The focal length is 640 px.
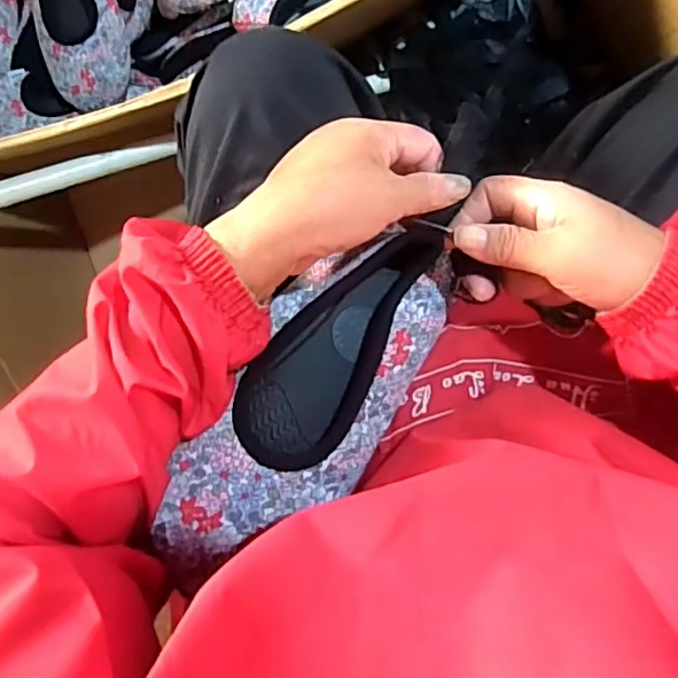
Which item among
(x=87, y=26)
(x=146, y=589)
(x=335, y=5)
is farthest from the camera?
(x=87, y=26)

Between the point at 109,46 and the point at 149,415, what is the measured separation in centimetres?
55.9

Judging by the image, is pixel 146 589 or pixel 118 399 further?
pixel 146 589

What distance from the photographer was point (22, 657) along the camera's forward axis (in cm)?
26.4

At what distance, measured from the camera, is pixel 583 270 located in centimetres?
32.6

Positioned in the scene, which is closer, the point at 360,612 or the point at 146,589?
the point at 360,612

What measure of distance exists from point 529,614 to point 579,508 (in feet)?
0.218

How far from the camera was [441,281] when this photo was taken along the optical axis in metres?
0.407

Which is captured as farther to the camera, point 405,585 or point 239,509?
point 239,509

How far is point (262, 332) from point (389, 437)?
0.102m

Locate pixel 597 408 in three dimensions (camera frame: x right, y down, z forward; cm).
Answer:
(16.0, 4.0, 42.8)

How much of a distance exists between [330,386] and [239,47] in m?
0.225

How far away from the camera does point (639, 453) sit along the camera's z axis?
369mm

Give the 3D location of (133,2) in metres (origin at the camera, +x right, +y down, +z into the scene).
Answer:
(-0.248, -0.406, 0.708)

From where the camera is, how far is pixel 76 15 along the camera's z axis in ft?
2.222

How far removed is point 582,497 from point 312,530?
0.128 m

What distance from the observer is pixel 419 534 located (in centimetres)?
32.5

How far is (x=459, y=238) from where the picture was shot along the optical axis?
1.169 ft

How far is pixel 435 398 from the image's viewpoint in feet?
1.316

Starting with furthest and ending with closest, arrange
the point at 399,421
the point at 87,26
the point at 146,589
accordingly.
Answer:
the point at 87,26
the point at 399,421
the point at 146,589

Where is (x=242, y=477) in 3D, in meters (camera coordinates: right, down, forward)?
(-0.054, 0.073, 0.365)

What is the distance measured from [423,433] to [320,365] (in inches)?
2.79

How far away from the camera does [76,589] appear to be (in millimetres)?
288
